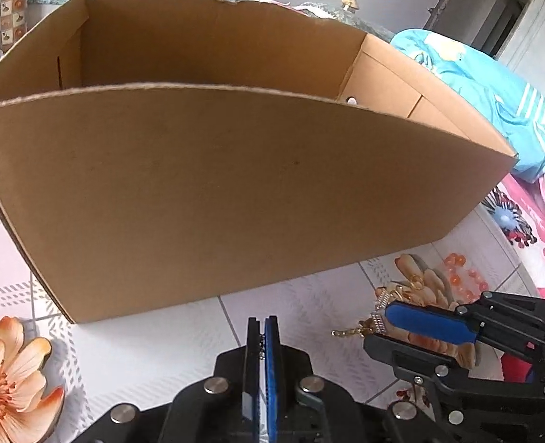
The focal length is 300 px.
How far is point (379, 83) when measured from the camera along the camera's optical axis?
0.950 ft

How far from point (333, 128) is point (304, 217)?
44 millimetres

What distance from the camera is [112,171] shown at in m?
0.062

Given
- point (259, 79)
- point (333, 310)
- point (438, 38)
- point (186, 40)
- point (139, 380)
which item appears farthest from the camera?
point (438, 38)

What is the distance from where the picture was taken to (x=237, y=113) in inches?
2.49

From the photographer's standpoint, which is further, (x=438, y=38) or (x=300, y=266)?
(x=438, y=38)

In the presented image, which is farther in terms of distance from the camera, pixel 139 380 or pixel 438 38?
pixel 438 38

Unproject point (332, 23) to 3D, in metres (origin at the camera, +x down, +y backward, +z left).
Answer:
(-0.217, -0.264, -0.066)

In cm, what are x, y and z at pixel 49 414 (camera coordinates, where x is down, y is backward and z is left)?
(8.2, -8.1, 9.9)

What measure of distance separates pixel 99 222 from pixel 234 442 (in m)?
0.071

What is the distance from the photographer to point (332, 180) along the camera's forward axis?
0.100 metres

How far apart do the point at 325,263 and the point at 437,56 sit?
84.0 centimetres

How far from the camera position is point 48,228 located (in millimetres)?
65

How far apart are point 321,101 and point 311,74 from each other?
28.1 centimetres

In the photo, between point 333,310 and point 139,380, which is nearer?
point 139,380

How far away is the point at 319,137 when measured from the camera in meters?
0.079

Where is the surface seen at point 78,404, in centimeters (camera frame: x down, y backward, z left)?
(7.9, -9.0, 8.6)

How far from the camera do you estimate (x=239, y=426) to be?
64 mm

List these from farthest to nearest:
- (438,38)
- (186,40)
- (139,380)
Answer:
1. (438,38)
2. (186,40)
3. (139,380)

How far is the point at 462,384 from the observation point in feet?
0.316

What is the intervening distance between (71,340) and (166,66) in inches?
9.42

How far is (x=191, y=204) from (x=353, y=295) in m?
0.132

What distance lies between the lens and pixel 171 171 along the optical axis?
70 millimetres
